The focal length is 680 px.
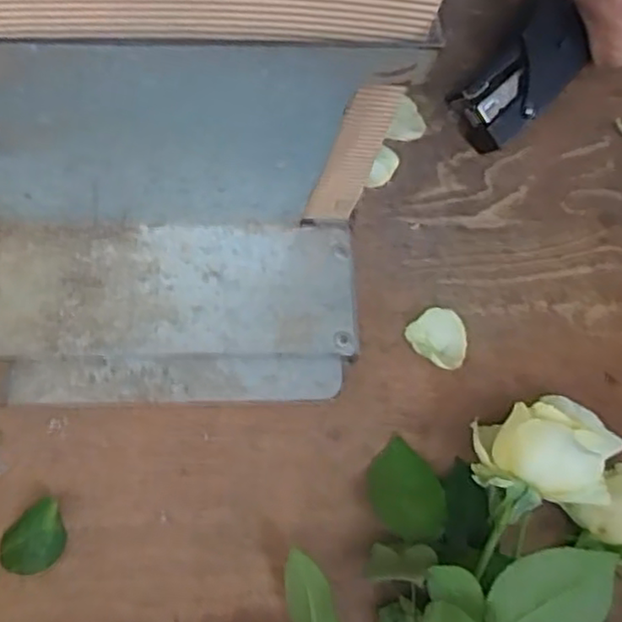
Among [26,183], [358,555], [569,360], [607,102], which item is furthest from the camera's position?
[607,102]

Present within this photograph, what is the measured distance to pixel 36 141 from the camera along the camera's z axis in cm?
29.8

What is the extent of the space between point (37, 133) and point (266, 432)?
0.660 feet

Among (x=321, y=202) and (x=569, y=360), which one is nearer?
(x=321, y=202)

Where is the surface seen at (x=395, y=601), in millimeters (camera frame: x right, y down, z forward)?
(42, 155, 366)

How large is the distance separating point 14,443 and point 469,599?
251mm

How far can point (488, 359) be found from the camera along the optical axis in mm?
430

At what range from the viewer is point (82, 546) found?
0.347 metres

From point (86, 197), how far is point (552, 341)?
0.290 metres

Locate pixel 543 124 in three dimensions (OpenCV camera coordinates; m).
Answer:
(0.150, -0.123, 0.494)

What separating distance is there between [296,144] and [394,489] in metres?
0.196

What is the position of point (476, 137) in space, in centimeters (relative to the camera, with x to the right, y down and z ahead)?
(10.4, -11.3, 47.6)

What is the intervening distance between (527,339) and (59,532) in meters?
0.297

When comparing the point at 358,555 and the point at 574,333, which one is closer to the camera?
the point at 358,555

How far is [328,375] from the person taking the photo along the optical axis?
389 mm

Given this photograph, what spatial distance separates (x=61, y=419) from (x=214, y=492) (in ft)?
0.317

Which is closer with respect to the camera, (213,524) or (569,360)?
(213,524)

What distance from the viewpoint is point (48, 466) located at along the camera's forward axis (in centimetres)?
35.8

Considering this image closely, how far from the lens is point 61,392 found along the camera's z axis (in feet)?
1.165

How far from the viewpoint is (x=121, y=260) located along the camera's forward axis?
38.2cm

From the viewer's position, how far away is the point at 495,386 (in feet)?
1.397

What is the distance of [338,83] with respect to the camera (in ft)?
0.930

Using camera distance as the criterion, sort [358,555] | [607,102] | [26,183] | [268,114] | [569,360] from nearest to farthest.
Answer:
[268,114] < [26,183] < [358,555] < [569,360] < [607,102]
